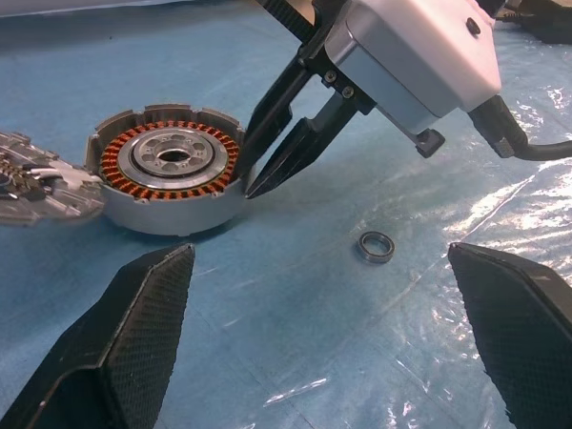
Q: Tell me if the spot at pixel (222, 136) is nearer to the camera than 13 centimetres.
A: No.
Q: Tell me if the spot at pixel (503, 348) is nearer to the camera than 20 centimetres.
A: Yes.
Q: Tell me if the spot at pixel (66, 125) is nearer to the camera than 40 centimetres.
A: Yes.
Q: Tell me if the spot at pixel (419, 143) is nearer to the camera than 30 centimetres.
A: Yes.
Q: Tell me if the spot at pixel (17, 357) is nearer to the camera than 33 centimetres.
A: Yes.
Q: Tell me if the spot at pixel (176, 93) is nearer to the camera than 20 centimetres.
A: No.
